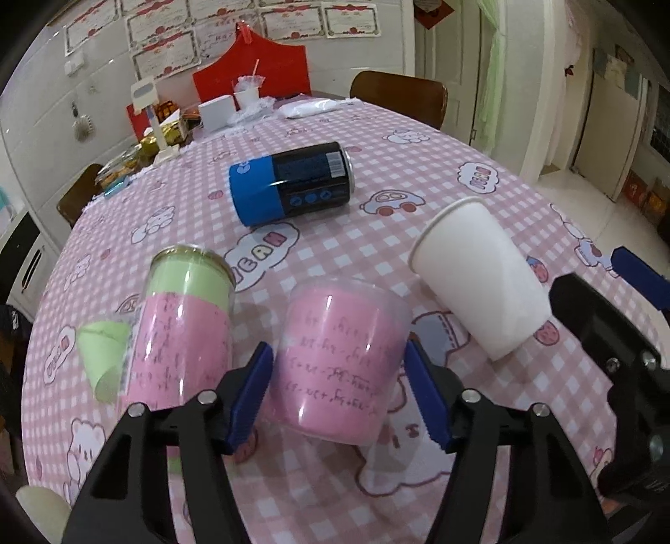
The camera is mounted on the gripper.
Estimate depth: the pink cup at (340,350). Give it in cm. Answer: approx. 10.4 centimeters
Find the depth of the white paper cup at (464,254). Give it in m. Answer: approx. 0.133 meters
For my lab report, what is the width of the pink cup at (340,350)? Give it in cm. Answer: approx. 5.6 centimeters
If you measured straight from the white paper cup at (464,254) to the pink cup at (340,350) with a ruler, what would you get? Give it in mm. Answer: approx. 88 millimeters
